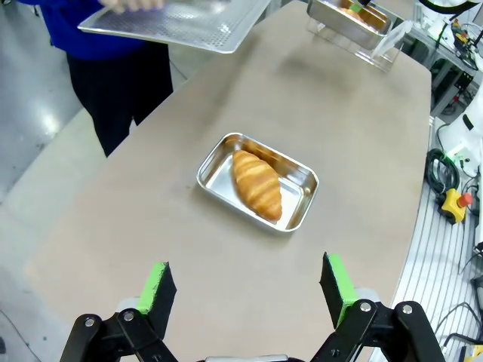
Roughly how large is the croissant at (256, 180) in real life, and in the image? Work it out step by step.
True size ≈ 11.1 cm
Endpoints: (251, 154), (263, 217)
Size in the image = √((263 − 251)² + (217 − 154)²) = 64 px
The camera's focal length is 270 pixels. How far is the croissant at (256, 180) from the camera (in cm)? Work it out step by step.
Distance from the camera = focal length × true size ÷ size in the image = 270 × 11.1 ÷ 64 = 46.8 cm
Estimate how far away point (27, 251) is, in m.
1.183
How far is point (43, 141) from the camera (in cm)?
151.5
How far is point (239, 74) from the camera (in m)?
0.630
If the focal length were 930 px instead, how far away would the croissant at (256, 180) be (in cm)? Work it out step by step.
Distance from the camera = focal length × true size ÷ size in the image = 930 × 11.1 ÷ 64 = 161.3 cm
